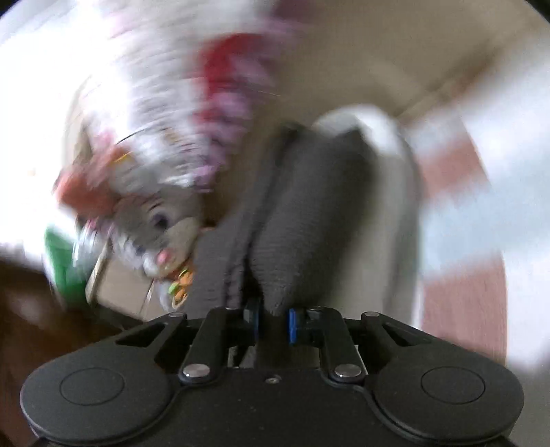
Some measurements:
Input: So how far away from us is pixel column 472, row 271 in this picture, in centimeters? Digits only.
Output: 12.9
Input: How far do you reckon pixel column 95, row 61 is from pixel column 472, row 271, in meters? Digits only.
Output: 0.639
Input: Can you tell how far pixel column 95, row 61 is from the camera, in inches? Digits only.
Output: 12.8
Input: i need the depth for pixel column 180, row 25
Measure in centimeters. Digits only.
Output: 21.8
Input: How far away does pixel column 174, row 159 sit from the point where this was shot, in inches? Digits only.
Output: 19.0
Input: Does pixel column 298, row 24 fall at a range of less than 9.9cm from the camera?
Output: no
